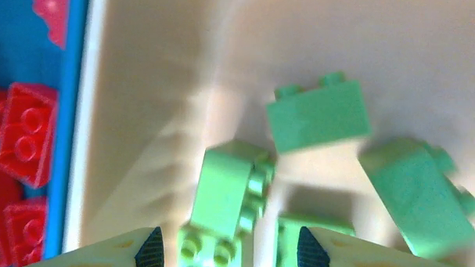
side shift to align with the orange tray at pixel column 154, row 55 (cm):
left by 2.7
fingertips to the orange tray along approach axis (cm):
4.1
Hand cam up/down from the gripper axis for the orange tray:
up
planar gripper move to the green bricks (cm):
right by 3.0 / up by 3.0
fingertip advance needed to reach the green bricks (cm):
2.8
